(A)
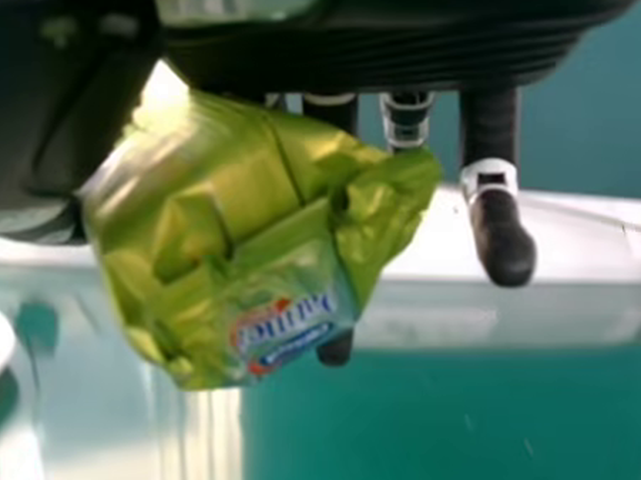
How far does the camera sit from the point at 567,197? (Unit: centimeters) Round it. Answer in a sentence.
The point at 567,197 lies at roughly 63 cm from the camera.
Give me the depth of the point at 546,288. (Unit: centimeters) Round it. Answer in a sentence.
The distance between the camera and the point at 546,288 comes out to 54 cm.
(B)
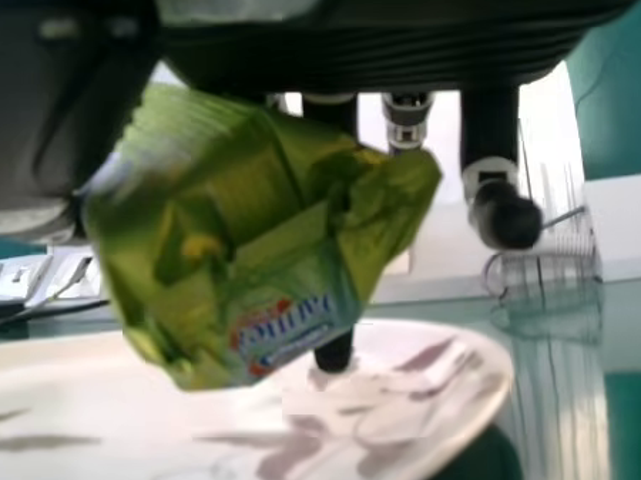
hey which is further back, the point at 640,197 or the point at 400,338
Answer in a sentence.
Given the point at 640,197 and the point at 400,338, the farther one from the lens is the point at 640,197.
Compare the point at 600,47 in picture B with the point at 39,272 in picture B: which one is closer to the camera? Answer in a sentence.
Measured from the camera, the closer of the point at 600,47 in picture B and the point at 39,272 in picture B is the point at 600,47 in picture B.
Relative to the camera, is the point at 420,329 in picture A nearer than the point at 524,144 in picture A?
Yes
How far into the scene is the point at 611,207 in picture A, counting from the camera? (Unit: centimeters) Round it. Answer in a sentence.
Along the camera's viewing axis, the point at 611,207 in picture A is 61 cm out.
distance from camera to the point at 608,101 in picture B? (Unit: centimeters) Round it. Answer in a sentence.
The distance between the lens and the point at 608,101 in picture B is 50 cm.
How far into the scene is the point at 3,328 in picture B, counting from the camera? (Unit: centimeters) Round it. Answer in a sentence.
The point at 3,328 in picture B is at a depth of 53 cm.
